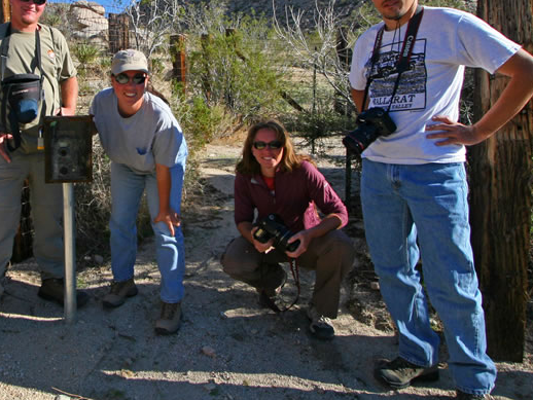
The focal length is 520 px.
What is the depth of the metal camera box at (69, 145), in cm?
279.9
